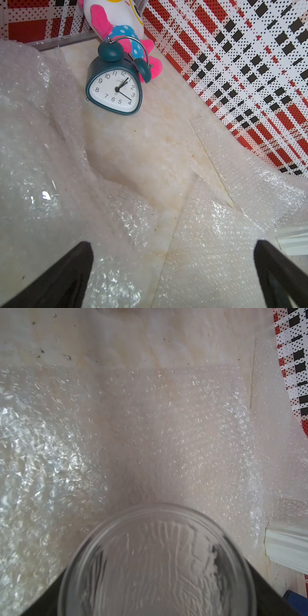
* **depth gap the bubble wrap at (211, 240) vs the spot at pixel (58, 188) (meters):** 0.15
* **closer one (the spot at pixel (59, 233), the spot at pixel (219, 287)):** spot at pixel (59, 233)
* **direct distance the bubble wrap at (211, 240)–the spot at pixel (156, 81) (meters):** 0.36
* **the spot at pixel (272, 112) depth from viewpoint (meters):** 0.50
